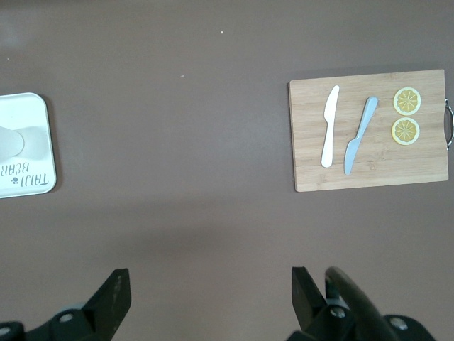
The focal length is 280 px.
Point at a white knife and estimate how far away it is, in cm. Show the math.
Position in the image: (331, 102)
Edge pixels: (325, 167), (333, 88)
Size in the image = sqrt((333 - 325)^2 + (167 - 88)^2) = 79 px
Real size: about 16.8 cm
Distance from the camera = focal length * real size / size in the image = 280 * 16.8 / 79 = 59.5 cm
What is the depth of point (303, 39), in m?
0.590
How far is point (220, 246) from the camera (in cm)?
60.9
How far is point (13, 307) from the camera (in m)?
0.618
